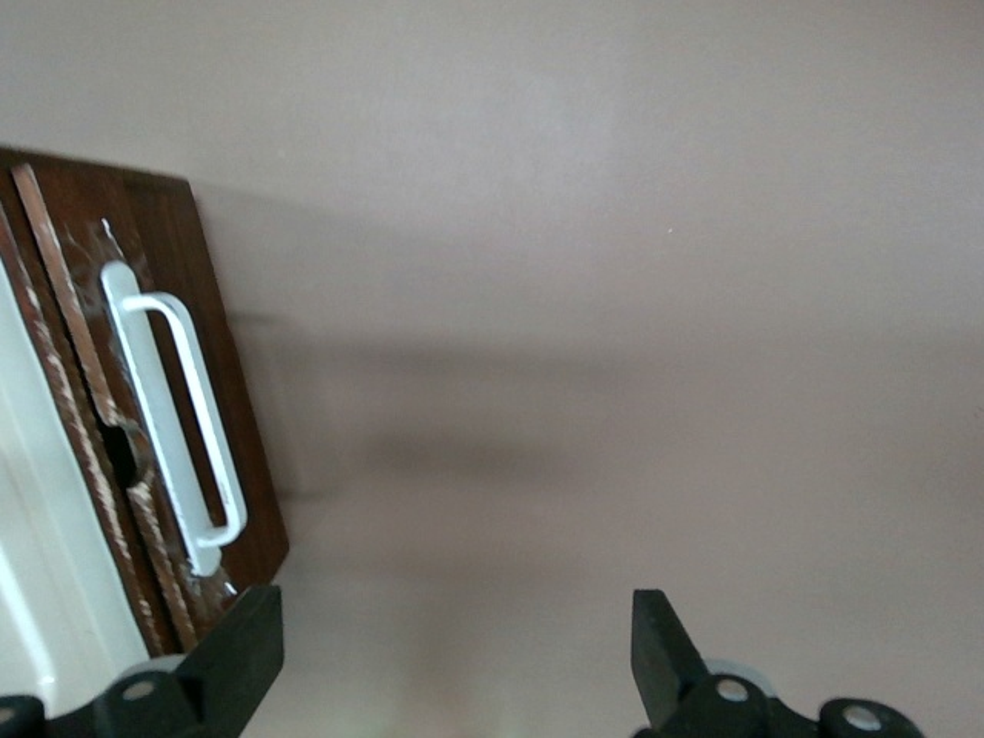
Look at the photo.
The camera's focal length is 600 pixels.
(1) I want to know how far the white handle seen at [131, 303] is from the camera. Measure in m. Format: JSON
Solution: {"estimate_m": 0.36}
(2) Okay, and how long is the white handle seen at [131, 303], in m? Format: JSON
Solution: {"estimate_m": 0.18}
